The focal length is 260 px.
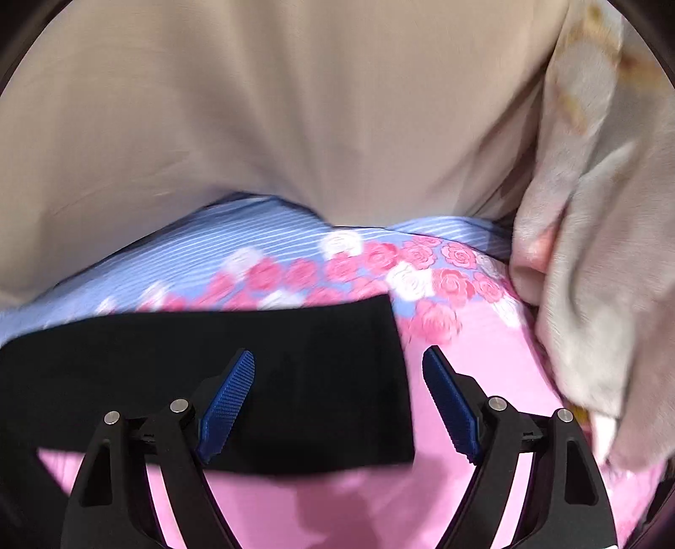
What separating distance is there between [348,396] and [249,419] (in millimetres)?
73

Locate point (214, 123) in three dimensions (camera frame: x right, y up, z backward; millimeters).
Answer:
(-116, 148, -188)

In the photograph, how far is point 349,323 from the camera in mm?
207

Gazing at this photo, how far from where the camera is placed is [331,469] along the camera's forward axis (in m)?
0.143

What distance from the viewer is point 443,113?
0.180 metres

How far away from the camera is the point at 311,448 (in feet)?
0.495

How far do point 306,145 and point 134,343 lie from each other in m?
0.252

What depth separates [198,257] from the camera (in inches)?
10.27

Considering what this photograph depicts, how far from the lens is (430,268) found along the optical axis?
229 millimetres

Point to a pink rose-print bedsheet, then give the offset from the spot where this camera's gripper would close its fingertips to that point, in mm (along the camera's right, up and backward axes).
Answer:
(485, 359), offset (111, -22, -44)

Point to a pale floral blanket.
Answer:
[599, 254]

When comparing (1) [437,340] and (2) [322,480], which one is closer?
(2) [322,480]

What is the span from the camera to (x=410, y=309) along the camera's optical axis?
20.6 centimetres

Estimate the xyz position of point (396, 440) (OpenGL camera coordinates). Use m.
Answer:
(0.038, -0.105, -0.151)

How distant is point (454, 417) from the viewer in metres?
0.076

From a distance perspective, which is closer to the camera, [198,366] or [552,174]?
[552,174]

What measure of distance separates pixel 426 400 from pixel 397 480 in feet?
0.194

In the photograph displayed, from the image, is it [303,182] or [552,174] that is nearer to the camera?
[552,174]

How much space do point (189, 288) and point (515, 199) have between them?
0.352 m
